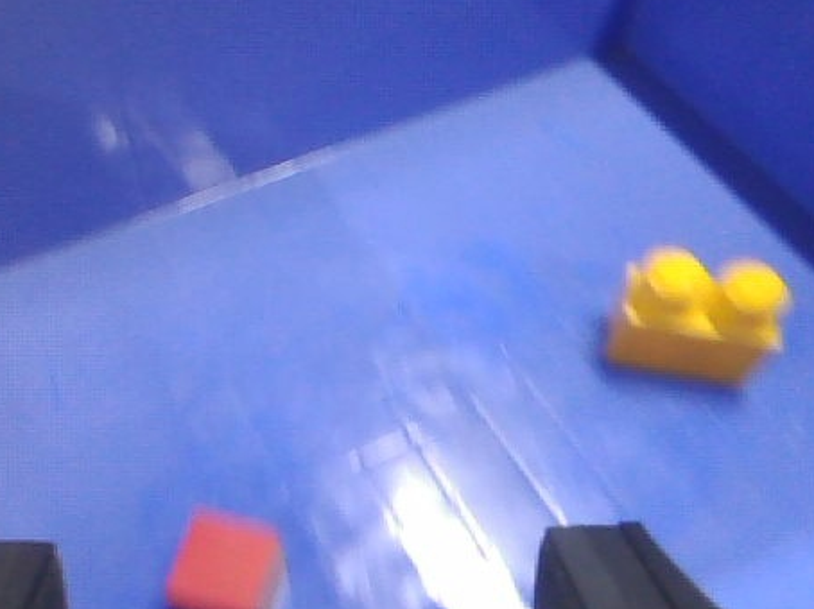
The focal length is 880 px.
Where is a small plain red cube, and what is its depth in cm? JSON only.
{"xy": [228, 572], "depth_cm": 32.1}
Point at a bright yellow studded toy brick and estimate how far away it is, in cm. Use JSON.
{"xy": [696, 317], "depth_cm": 37.1}
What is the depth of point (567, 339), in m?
0.40
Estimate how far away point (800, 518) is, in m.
0.35
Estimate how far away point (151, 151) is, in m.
0.43
